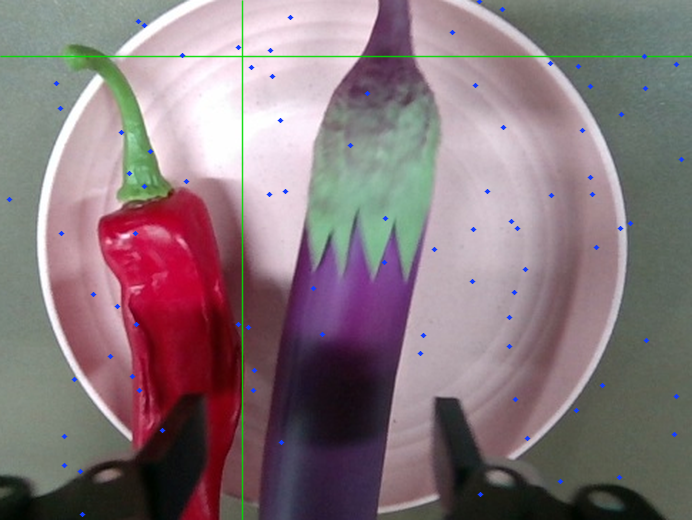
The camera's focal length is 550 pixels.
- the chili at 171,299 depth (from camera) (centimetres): 17.2
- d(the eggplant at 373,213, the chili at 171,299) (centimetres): 6.9
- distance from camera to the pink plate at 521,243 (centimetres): 20.2
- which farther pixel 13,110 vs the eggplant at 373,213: pixel 13,110
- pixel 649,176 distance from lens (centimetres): 20.1
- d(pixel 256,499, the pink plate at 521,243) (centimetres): 14.1
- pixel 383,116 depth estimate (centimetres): 15.2
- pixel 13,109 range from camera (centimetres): 19.6
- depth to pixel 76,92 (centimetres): 19.4
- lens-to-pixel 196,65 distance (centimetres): 17.8
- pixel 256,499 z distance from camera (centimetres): 21.8
